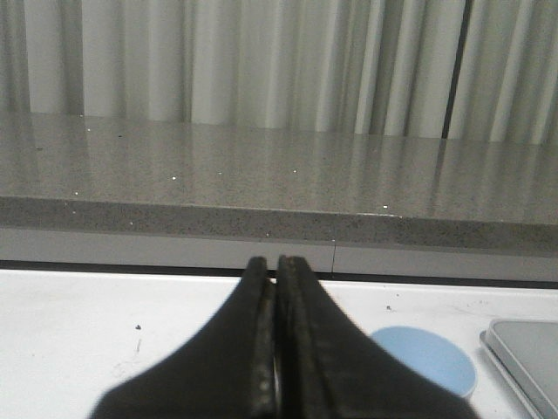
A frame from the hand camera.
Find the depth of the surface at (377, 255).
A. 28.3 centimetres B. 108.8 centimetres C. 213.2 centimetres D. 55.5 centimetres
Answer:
D
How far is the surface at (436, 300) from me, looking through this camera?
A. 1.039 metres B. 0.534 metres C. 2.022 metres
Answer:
B
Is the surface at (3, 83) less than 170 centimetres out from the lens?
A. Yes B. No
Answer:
A
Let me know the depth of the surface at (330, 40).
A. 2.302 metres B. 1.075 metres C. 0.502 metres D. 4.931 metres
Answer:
B
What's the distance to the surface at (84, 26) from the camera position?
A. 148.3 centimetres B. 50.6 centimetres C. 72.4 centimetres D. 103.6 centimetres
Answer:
D
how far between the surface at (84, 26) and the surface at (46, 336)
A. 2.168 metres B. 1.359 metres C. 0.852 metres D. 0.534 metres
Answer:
C
